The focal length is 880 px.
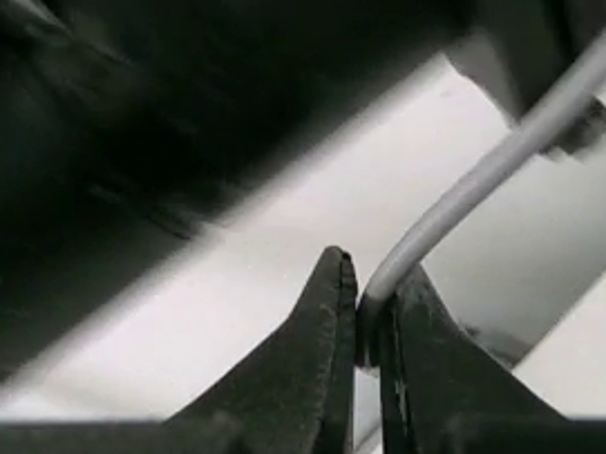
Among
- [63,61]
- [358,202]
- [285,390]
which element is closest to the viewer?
[285,390]

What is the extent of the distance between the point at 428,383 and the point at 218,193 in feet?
0.19

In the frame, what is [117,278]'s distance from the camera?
0.457 ft

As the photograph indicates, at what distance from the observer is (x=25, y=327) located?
0.439 ft

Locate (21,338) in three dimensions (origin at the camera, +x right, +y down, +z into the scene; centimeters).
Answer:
(-4.1, 1.6, 13.5)

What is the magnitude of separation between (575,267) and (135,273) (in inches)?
24.01

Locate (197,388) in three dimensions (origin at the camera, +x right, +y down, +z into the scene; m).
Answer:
(-0.092, 0.142, 0.818)

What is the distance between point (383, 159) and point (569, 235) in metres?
0.16

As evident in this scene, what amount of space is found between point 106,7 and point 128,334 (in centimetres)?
68.6

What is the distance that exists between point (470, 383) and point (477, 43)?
0.06 meters

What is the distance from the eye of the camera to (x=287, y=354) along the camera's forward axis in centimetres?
9.8

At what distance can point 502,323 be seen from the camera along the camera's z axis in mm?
737

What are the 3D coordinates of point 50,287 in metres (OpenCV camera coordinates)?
(-0.036, 0.008, 0.131)

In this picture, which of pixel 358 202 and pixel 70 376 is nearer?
pixel 358 202

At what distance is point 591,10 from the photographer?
14.2cm

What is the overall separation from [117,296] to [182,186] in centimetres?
2.3

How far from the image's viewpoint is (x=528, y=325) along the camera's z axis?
28.98 inches

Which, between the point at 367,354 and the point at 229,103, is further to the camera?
the point at 229,103

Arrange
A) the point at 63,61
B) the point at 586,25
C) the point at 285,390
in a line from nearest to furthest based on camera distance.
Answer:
1. the point at 285,390
2. the point at 63,61
3. the point at 586,25

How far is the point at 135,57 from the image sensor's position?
124mm

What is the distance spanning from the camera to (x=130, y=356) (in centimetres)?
80.8

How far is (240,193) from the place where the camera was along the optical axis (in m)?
0.14

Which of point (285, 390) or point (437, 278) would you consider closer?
point (285, 390)
